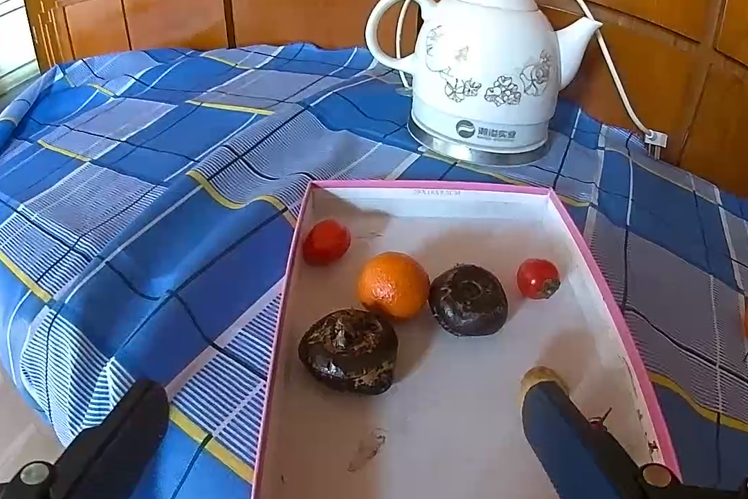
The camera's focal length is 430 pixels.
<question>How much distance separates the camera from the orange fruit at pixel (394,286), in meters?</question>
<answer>0.222 m</answer>
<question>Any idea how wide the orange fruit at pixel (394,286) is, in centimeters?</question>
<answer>3.9 cm</answer>
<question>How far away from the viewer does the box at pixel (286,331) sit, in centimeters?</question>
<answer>21.6 cm</answer>
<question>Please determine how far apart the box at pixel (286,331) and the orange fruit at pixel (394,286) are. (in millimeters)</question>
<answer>61 mm</answer>
